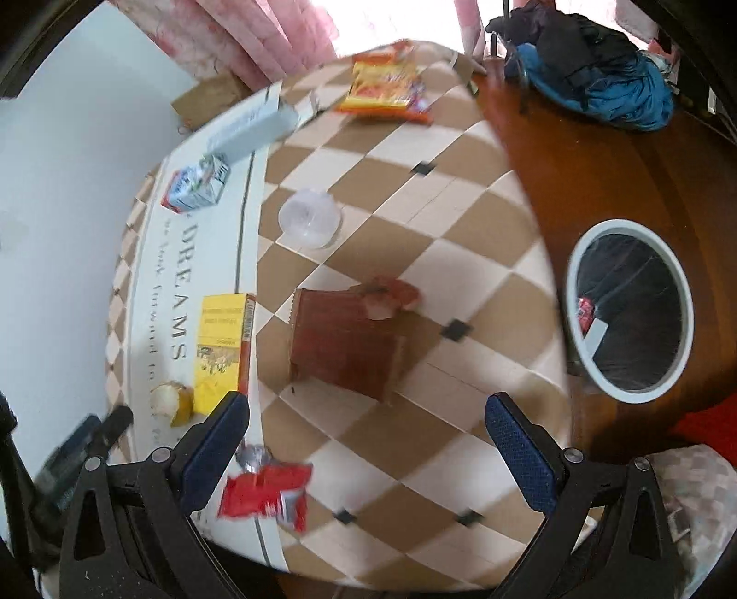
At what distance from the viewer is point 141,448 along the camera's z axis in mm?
234

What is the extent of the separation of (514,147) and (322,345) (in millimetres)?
752

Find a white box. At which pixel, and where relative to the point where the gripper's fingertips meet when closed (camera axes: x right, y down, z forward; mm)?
(251, 124), offset (-115, -222, 90)

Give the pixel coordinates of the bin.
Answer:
(631, 306)

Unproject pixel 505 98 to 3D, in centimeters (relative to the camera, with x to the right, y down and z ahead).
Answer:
(43.5, -67.3, 62.4)

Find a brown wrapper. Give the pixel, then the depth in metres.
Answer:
[346,341], 0.159 metres

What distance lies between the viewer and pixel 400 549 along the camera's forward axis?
13.7 centimetres

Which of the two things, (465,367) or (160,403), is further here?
(160,403)

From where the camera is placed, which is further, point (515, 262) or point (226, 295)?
point (226, 295)

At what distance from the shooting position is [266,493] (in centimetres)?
15.0

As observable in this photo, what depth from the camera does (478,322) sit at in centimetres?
15.2

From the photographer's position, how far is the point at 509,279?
0.494ft

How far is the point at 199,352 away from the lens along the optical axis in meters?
0.20

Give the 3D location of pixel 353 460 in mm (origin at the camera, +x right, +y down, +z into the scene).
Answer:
(-8, 91, 160)

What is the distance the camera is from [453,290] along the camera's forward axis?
0.527 feet

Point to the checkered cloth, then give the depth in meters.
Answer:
[441, 221], 0.171 meters

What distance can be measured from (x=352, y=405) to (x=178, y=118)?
4.060 feet

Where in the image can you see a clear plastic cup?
(311, 219)

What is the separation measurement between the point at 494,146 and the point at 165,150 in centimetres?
108.4

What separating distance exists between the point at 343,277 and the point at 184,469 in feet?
0.48

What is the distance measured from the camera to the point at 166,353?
0.778 ft

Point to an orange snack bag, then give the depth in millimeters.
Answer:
(384, 90), 188 millimeters

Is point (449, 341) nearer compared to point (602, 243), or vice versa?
point (449, 341)
